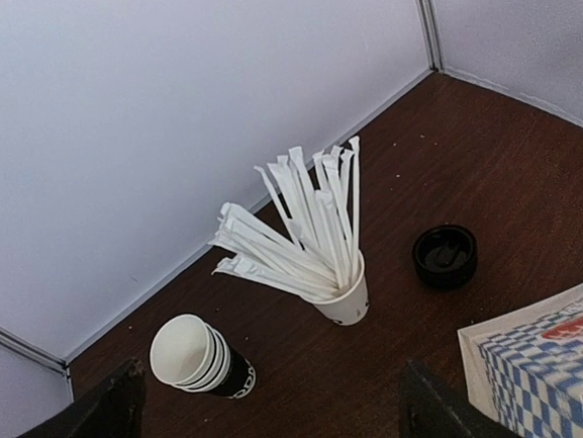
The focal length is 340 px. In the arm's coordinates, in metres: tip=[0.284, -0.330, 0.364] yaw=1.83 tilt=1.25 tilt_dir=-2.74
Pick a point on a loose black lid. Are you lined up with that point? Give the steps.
Loose black lid: at (445, 257)
Where the gripper would land if lowered straight down: below the image
Offset right in the image ≈ 0.122 m
Offset up in the image ≈ 0.219 m
Image right, in the arm's axes = (cos(yaw), sin(yaw)) = (cos(1.83), sin(1.83)) = (-0.256, 0.967)
Image up, in the arm's axes = (-sin(yaw), cos(yaw)) = (-0.967, -0.256)
Move = offset right × image right + offset up × image up = 0.122 × (-0.256, 0.967) + 0.219 × (-0.967, -0.256) = (-0.243, 0.062) m
New position = tip + move = (0.284, -0.330) + (-0.243, 0.062) = (0.041, -0.268) m
Distance to move = √((-0.243)² + 0.062²) = 0.251 m
Lined up (within 0.02 m)? 0.251 ≥ 0.02, so no
